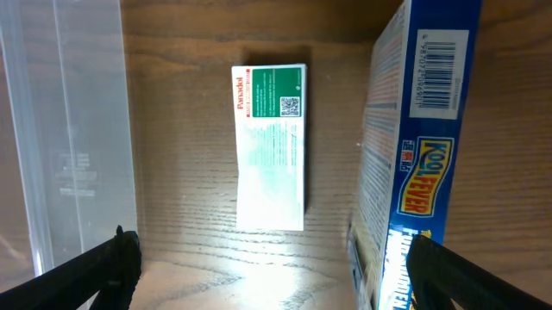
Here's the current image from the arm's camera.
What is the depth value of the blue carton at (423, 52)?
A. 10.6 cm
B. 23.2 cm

A

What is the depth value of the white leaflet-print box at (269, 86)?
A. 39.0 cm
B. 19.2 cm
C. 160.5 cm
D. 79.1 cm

B

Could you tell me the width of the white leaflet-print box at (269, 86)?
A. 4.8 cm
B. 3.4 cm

A

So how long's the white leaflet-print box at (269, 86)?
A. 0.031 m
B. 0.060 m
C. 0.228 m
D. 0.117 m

D

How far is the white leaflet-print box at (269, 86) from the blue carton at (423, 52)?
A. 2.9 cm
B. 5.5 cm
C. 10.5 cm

C

